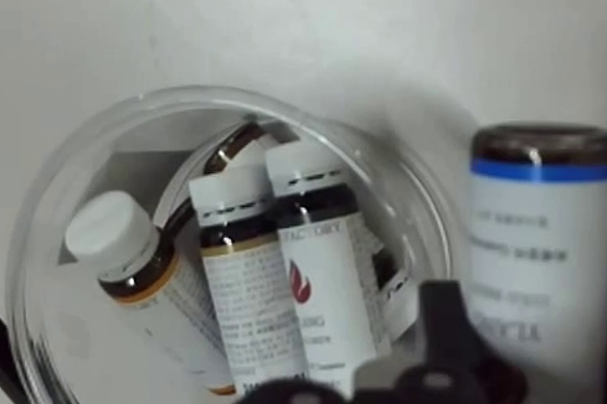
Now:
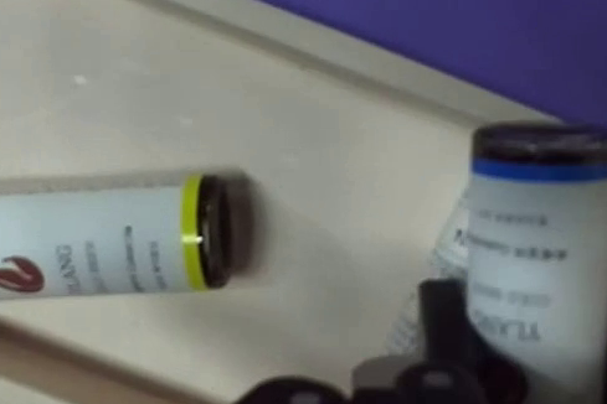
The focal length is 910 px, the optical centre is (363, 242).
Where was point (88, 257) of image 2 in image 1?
out of view
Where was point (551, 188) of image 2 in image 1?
moved
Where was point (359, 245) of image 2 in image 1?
out of view
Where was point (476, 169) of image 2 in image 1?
moved
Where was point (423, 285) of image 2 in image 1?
on the gripper
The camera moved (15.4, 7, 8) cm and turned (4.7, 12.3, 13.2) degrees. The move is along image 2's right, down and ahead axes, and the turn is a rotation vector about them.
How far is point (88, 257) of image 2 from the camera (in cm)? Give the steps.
Match in image 1: out of view, so can't triangulate
Depth ≈ 18.1 cm
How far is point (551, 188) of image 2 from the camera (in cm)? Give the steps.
Match in image 1: it moved, so can't triangulate
Depth ≈ 13.6 cm
